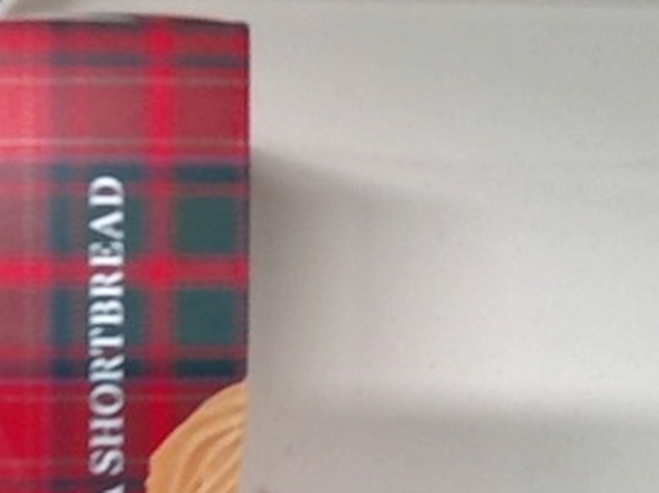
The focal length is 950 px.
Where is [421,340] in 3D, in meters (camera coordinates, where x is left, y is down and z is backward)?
(-0.021, 0.023, -0.234)

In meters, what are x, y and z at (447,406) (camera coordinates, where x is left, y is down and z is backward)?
(-0.028, 0.039, -0.234)

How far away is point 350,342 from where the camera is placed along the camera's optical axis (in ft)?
0.754

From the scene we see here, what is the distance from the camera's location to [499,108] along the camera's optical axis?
9.53 inches

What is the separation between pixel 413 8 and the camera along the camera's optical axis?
0.239 meters

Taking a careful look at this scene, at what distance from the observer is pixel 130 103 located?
12.4 cm

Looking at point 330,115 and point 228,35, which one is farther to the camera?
point 330,115

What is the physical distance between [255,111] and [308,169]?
0.019m

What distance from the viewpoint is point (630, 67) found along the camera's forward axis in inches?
9.85

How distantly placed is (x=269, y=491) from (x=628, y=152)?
0.121m

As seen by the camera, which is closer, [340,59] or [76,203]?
[76,203]

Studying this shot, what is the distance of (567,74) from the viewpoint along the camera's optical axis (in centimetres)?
24.7

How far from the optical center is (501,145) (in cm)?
24.2

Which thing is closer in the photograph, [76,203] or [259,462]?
[76,203]

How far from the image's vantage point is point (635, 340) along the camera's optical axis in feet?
0.804

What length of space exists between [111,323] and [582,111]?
0.522ft

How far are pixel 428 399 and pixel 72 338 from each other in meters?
0.129

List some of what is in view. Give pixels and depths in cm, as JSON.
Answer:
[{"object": "red cookie box", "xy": [101, 462], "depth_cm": 12.0}]
